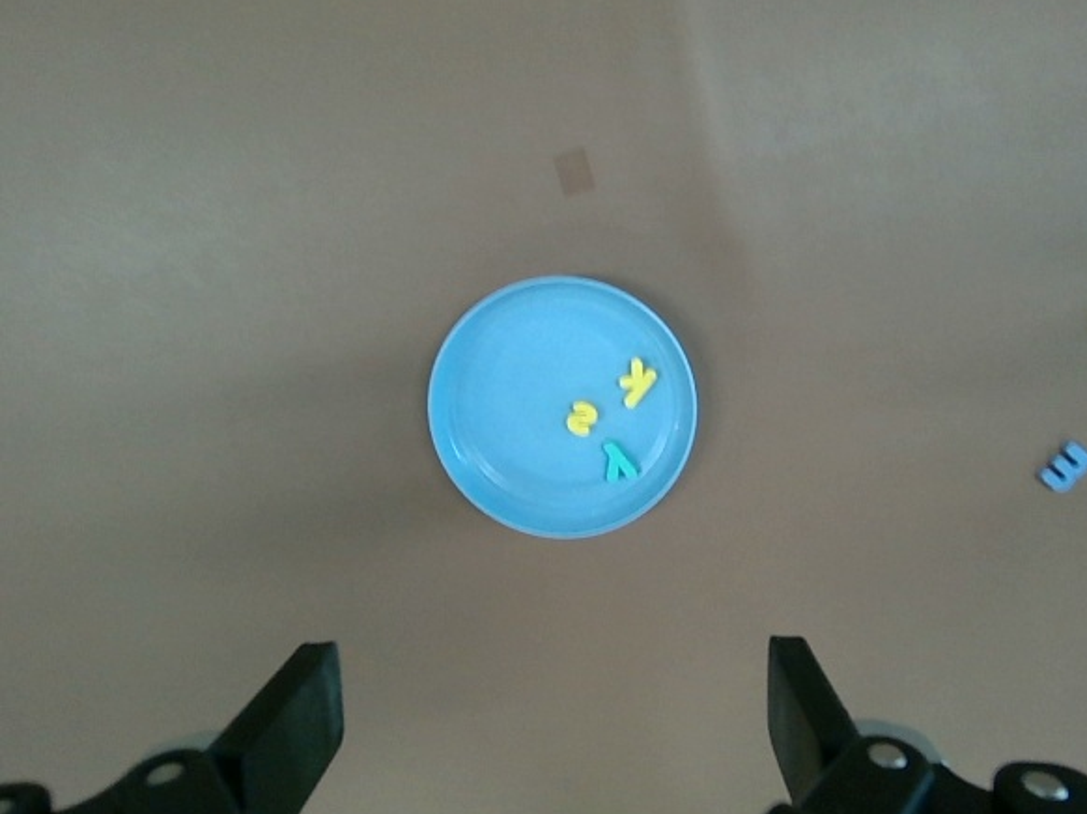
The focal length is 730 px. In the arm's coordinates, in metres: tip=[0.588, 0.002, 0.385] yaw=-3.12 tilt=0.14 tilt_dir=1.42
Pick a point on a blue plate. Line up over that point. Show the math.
Blue plate: at (550, 344)
Where the gripper would land: (601, 348)
Gap right in the picture ≈ -0.039 m
Gap up in the picture ≈ 0.003 m
Picture right, in the arm's axes = (cos(yaw), sin(yaw)) = (cos(-3.12), sin(-3.12)) = (-1.000, -0.022)
Picture up, in the arm's axes = (-sin(yaw), cos(yaw)) = (0.022, -1.000)
Move = gap right * picture right + gap up * picture up = -0.039 * (-1.000, -0.022) + 0.003 * (0.022, -1.000) = (0.039, -0.002) m
New position = tip + move = (0.588, 0.002) + (0.039, -0.002) = (0.627, 0.000) m
Length of the move = sqrt(0.039^2 + (-0.002)^2) = 0.039 m
Lined up before moving (within 0.02 m)? 0.039 >= 0.02, so no
